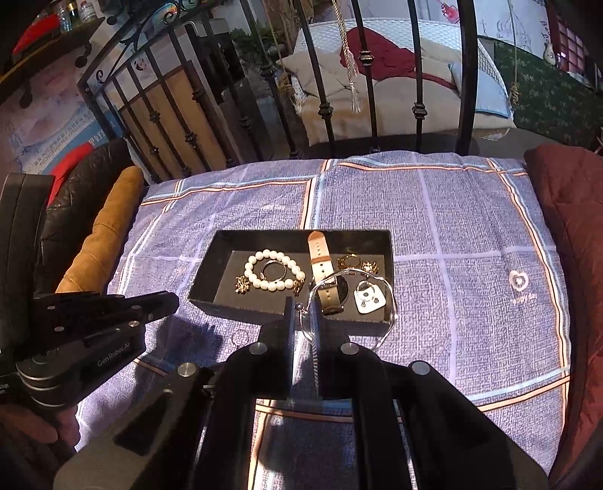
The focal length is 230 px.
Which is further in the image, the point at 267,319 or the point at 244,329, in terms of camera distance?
the point at 244,329

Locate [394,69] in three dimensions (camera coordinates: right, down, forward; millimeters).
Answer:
(510, -948, 919)

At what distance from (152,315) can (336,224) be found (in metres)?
0.226

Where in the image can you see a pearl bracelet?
(273, 269)

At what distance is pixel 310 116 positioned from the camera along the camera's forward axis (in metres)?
0.926

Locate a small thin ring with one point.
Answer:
(238, 337)

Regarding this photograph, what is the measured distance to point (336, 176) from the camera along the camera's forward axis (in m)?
0.322

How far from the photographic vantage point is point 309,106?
36.87 inches

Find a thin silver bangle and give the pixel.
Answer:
(388, 320)

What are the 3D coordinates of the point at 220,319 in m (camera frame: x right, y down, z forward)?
(-0.090, 0.086, 0.241)

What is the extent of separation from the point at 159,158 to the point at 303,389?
940 millimetres

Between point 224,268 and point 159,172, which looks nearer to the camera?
point 224,268

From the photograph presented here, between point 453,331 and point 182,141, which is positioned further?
point 182,141

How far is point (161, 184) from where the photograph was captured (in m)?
0.494

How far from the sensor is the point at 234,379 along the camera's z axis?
2.38 inches

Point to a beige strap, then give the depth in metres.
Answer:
(321, 256), 0.194 metres

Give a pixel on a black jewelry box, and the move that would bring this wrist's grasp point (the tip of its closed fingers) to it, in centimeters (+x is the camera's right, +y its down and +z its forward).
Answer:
(241, 312), offset (-5.6, 2.8, 7.7)

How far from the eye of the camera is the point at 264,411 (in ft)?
0.555

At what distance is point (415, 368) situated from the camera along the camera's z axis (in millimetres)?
62

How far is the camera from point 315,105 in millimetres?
924

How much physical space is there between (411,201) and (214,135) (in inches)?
23.64

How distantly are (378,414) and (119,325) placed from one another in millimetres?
134
